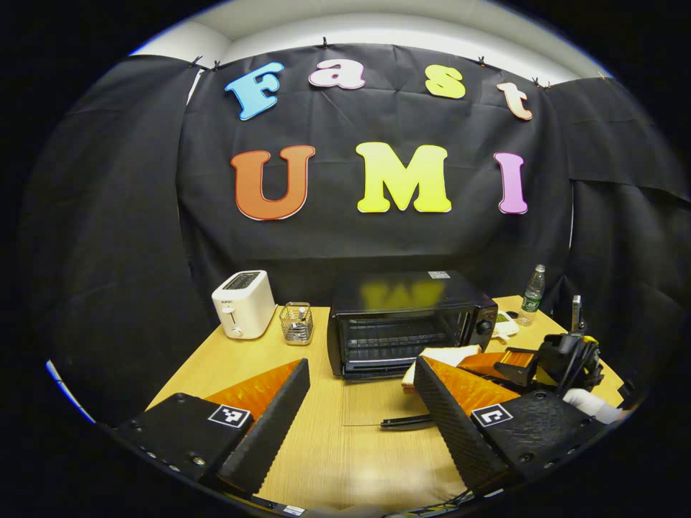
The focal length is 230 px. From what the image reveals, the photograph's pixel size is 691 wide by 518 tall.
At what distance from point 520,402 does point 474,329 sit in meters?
0.389

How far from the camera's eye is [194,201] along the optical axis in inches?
29.16

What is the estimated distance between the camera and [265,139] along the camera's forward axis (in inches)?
28.79

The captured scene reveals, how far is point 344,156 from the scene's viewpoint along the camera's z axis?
2.495 feet

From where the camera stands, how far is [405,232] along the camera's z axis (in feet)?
2.611

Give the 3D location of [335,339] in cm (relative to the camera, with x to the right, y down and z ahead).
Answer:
(-2.0, 17.1, 40.5)

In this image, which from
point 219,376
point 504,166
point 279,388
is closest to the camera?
point 279,388

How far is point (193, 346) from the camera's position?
77.2cm

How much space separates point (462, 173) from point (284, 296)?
34.52 inches

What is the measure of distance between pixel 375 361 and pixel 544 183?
1.095 m

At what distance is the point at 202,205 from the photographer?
0.752m

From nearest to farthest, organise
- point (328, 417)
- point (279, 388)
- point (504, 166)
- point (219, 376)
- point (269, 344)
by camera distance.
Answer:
point (279, 388)
point (328, 417)
point (219, 376)
point (269, 344)
point (504, 166)

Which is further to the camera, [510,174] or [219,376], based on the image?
[510,174]

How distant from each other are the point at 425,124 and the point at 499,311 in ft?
2.747

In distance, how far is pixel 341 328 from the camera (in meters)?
0.401

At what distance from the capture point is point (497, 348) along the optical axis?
467 millimetres

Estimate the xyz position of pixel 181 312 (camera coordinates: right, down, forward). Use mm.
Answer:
(-678, 238, 736)

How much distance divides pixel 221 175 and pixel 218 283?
50.0cm

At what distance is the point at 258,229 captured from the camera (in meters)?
0.794

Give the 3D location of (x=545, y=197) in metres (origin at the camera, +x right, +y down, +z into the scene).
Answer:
(0.902, -0.334, 0.715)

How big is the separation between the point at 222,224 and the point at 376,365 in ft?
2.482

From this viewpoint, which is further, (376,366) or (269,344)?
(269,344)

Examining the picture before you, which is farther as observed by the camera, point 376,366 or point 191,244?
point 191,244
